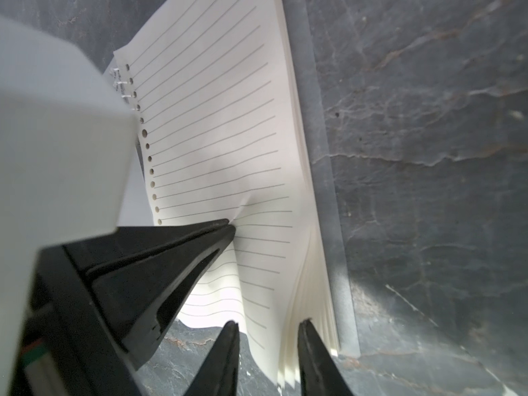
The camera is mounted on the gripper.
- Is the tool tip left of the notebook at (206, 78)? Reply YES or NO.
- NO.
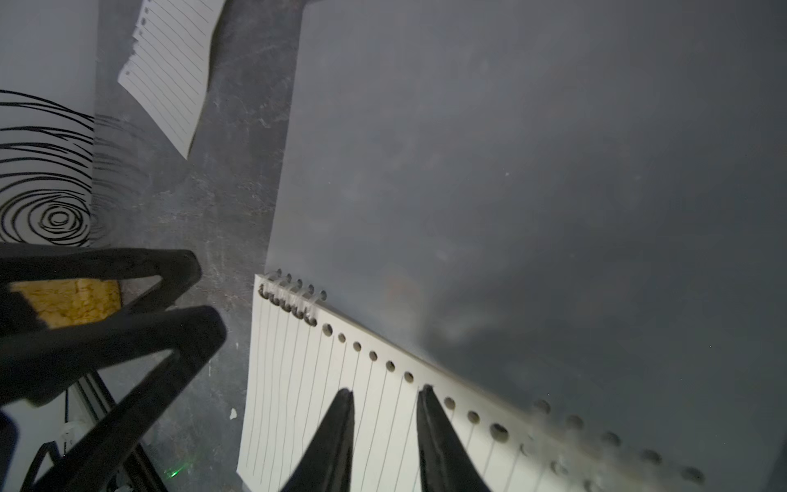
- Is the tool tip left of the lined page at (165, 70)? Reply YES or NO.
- NO.
